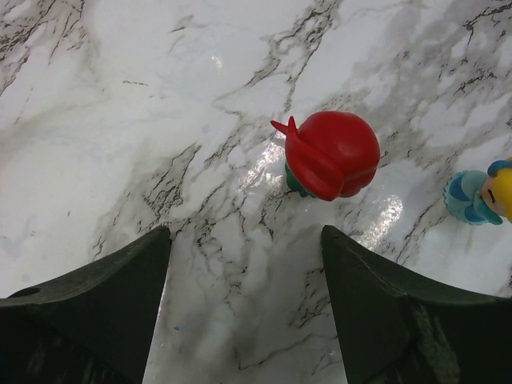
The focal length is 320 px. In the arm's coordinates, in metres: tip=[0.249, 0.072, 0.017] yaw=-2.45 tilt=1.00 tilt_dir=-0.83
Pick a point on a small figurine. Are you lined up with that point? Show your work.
Small figurine: at (333, 152)
Spot straight below the gripper: (246, 235)
Error right in the picture: about 0.036 m
Error up in the picture: about 0.028 m
Picture right, in the arm's axes = (cos(yaw), sin(yaw)) = (cos(-2.45), sin(-2.45)) = (-0.770, -0.638)
Picture up, in the arm's axes = (-sin(yaw), cos(yaw)) = (0.638, -0.770)
Move = error right * picture right + error up * picture up = 0.036 * (-0.770, -0.638) + 0.028 * (0.638, -0.770) = (-0.010, -0.045) m
Target = tip + move = (0.249, 0.072) + (-0.010, -0.045) = (0.239, 0.027) m
Length of the move = sqrt((-0.010)^2 + (-0.045)^2) = 0.046 m
Lined up (within 0.02 m)? 0.046 >= 0.02, so no
